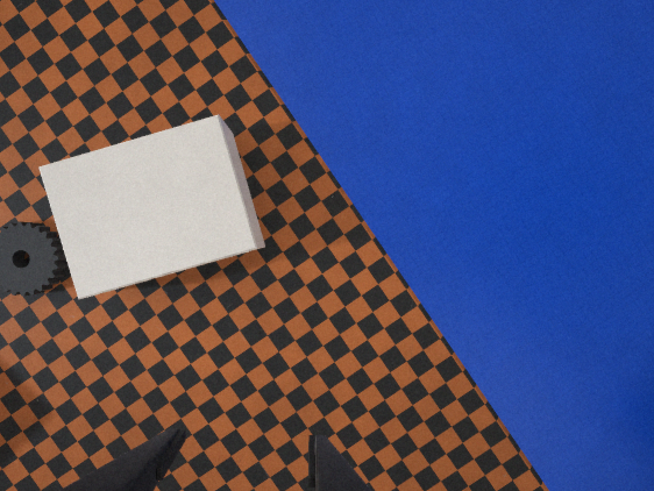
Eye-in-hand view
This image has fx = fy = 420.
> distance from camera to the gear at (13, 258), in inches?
9.2 in or so.
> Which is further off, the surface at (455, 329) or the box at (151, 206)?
Farther: the surface at (455, 329)
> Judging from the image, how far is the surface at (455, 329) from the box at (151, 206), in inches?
roughly 35.2 in
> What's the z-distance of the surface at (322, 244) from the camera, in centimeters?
Looks like 24.9 cm.
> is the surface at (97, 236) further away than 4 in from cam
Yes.
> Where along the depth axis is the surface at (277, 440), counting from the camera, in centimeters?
Maybe 25.0 cm.
